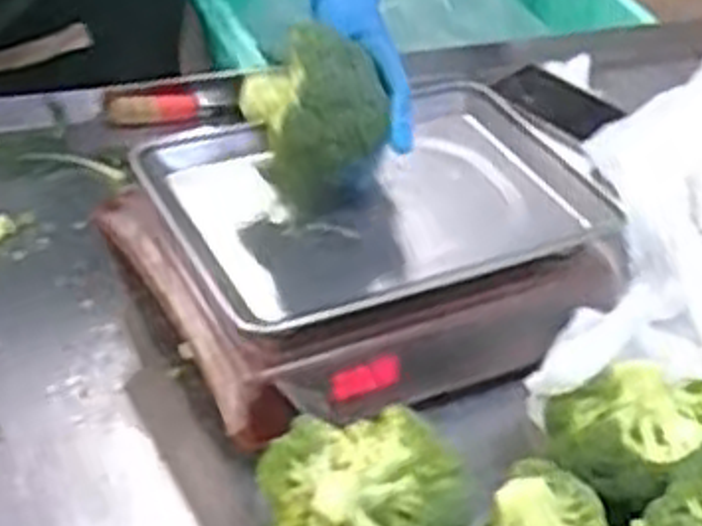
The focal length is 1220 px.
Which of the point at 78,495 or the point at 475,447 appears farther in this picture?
the point at 475,447

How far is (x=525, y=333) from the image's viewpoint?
95.2cm

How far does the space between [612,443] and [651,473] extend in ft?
0.102

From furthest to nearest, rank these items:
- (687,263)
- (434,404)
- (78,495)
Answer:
1. (687,263)
2. (434,404)
3. (78,495)

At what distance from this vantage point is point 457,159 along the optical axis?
105.8cm

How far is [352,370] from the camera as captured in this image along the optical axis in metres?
0.894

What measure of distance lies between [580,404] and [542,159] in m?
0.333

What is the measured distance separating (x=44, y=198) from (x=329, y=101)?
37.5 cm

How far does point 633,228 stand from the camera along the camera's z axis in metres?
1.110

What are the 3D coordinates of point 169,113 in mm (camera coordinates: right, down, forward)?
(-184, -151, 1240)

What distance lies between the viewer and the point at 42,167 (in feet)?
3.775

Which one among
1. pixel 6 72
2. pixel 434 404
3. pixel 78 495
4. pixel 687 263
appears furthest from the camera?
pixel 6 72

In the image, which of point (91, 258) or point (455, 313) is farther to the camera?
point (91, 258)

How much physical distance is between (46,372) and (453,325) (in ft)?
1.033

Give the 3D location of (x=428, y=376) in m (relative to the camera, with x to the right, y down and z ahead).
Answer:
(0.059, 0.086, 0.932)

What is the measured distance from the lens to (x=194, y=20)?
5.086ft

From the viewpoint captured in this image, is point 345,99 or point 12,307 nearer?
point 345,99

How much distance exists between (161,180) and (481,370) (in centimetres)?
29.5

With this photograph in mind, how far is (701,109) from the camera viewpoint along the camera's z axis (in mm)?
1210

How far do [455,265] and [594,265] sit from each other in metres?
0.127

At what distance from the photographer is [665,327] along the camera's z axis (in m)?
1.002

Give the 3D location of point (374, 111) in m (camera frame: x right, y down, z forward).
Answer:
(0.018, -0.112, 0.907)

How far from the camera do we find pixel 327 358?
2.847 ft
